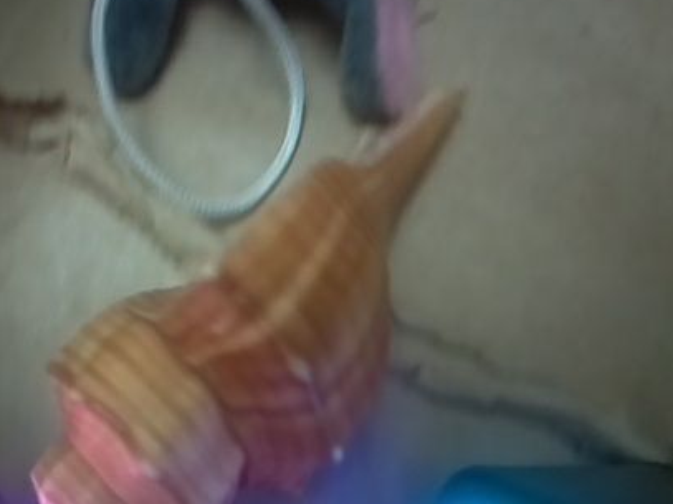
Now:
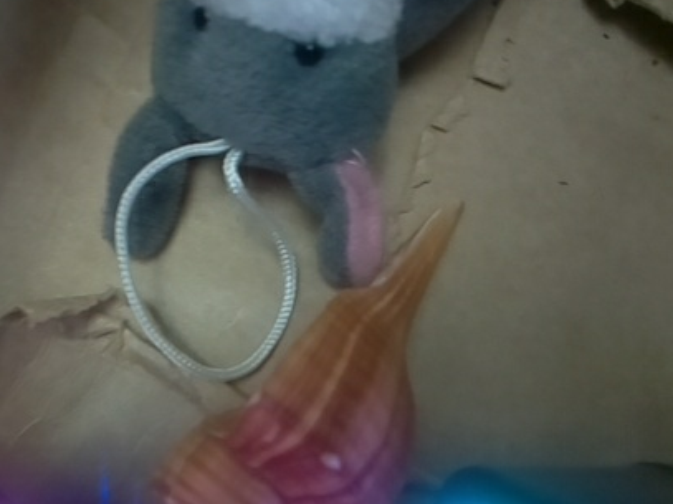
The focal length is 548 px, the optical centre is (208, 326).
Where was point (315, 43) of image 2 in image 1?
out of view
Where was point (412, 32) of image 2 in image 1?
out of view
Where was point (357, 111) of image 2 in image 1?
out of view
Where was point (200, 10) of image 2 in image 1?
out of view
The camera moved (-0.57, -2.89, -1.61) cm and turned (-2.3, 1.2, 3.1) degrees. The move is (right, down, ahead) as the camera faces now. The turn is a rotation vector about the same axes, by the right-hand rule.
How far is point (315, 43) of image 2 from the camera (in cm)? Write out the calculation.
Match in image 1: out of view, so can't triangulate
Depth ≈ 7.2 cm
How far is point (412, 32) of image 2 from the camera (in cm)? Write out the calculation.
Match in image 1: out of view, so can't triangulate
Depth ≈ 8.5 cm
